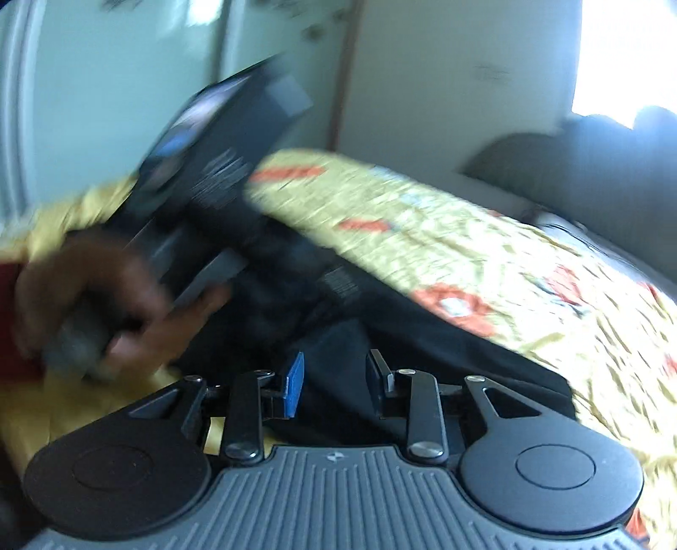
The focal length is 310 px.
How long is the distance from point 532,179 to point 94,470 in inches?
58.90

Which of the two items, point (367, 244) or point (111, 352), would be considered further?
point (367, 244)

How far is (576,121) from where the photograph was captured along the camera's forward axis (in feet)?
2.999

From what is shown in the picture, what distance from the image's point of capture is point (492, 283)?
0.368 metres

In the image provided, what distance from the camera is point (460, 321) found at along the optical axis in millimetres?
289

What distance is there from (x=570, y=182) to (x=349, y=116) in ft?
3.752

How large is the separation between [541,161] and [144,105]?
59.76 inches

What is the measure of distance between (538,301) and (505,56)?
132.3cm

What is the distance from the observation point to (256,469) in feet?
0.162

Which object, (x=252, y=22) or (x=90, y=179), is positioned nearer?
(x=90, y=179)

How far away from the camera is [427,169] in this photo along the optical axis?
1.408 metres

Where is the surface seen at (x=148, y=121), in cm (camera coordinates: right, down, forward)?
(-59.6, -52.0, 78.4)

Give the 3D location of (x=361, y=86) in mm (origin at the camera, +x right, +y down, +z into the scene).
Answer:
(133, -1025, 1408)

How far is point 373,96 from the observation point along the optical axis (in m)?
1.402

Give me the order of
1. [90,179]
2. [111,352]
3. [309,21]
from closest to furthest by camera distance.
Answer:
[111,352] → [90,179] → [309,21]

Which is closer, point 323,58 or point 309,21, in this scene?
point 309,21

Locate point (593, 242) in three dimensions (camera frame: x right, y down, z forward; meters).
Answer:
(1.003, -0.161, 0.920)

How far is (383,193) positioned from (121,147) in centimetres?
80.8

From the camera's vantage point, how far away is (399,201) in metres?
0.582

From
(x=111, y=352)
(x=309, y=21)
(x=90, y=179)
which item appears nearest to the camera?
(x=111, y=352)

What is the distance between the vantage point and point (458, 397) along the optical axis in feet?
0.288

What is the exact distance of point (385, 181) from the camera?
70.0 cm

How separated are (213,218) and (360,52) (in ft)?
5.535
